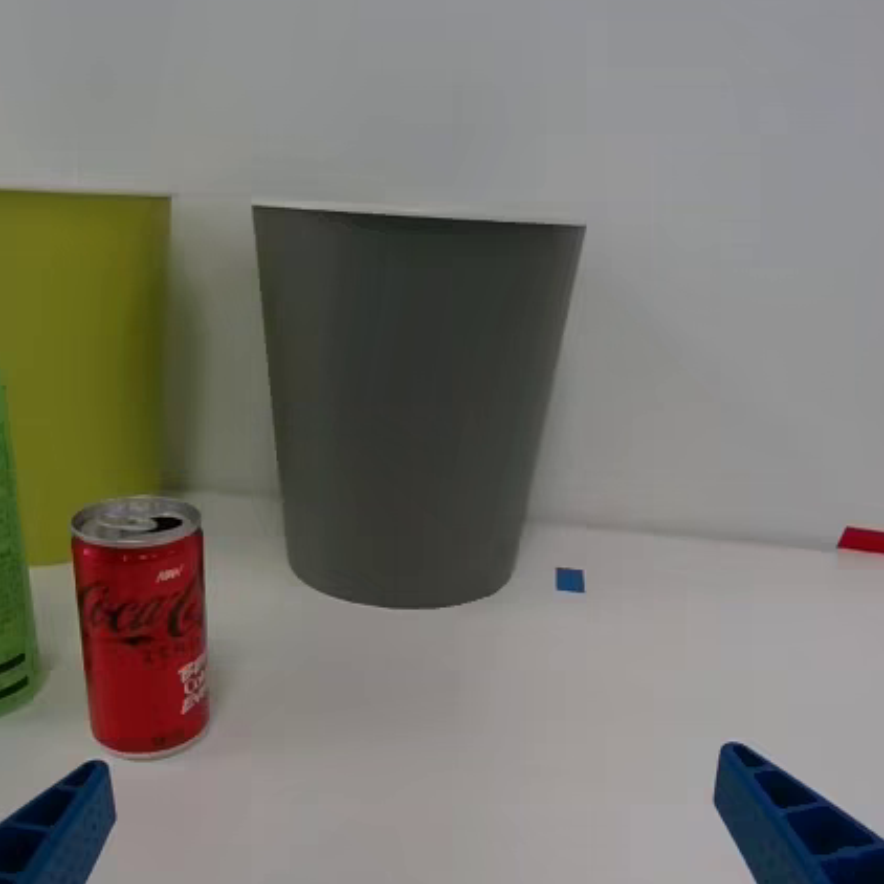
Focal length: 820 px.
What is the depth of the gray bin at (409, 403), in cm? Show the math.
True span ≈ 22.7 cm
Opposite edges: (394, 606), (418, 217)
Span in pixels = √((418 - 394)² + (606 - 217)²) = 390 px
Distance from the camera = focal length × true span / span in pixels = 820 × 22.7 / 390 = 47.7 cm
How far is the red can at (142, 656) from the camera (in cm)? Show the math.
True span ≈ 11.3 cm
Opposite edges: (135, 497), (147, 756)
Span in pixels = √((147 - 135)² + (756 - 497)²) = 259 px
Distance from the camera = focal length × true span / span in pixels = 820 × 11.3 / 259 = 35.8 cm
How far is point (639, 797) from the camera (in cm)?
35.9
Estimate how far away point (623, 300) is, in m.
0.602
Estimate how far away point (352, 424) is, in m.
0.467
